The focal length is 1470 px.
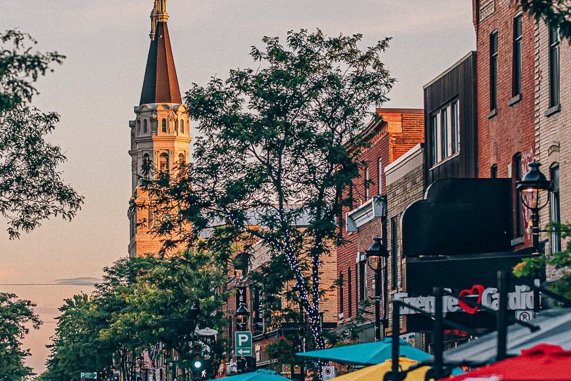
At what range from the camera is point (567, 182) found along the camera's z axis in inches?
1364

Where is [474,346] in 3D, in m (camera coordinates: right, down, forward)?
(2.09, 1.73, 16.55)

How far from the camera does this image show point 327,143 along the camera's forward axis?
4139 cm

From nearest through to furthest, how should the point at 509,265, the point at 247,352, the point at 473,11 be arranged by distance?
the point at 509,265 < the point at 473,11 < the point at 247,352

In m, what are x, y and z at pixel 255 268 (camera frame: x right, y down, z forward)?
(-1.62, 4.13, 78.36)

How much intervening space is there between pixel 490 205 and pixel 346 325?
18.1 metres

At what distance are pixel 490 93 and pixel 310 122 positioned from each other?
5.19m

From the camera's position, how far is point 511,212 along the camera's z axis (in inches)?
1497

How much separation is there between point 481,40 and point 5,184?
47.6 feet

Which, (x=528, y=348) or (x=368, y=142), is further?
(x=368, y=142)

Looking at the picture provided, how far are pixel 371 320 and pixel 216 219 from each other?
10.6 meters

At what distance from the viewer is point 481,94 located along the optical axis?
40847 millimetres

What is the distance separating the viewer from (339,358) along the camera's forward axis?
24691 millimetres

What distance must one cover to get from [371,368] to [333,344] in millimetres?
20987

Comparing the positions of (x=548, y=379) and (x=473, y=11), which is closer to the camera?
(x=548, y=379)

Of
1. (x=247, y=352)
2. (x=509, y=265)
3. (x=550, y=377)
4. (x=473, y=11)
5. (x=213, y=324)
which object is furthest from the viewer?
(x=213, y=324)

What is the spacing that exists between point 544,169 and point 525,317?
11.9 meters

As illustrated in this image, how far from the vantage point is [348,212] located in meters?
55.2

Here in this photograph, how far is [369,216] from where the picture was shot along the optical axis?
53.8 metres

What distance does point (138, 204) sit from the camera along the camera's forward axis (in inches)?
1951

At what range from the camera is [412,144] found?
5476 centimetres

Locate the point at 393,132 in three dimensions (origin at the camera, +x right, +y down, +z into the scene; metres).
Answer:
(3.93, -2.13, 54.25)

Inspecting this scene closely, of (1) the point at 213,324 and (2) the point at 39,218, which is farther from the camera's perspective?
(1) the point at 213,324
